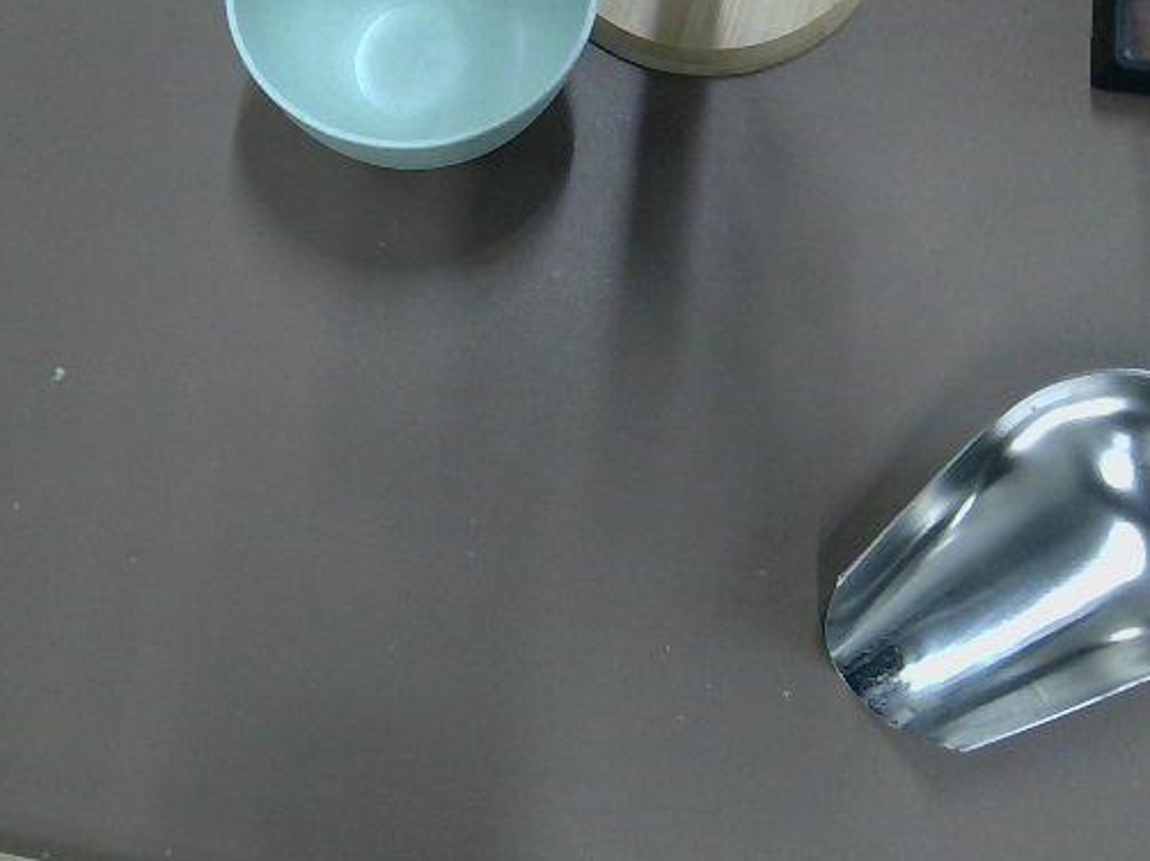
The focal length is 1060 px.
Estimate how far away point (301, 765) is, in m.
0.37
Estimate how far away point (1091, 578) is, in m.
0.35
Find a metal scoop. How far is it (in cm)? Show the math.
Location: (1029, 591)
Edges: (979, 435), (1090, 701)
Apparent size = √((1090 − 979)² + (701 − 435)²) = 288 px
Real size ≈ 9.2 cm
Distance = focal length × real size ÷ apparent size = 1060 × 9.2 ÷ 288 = 33.9 cm
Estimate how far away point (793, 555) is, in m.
0.38
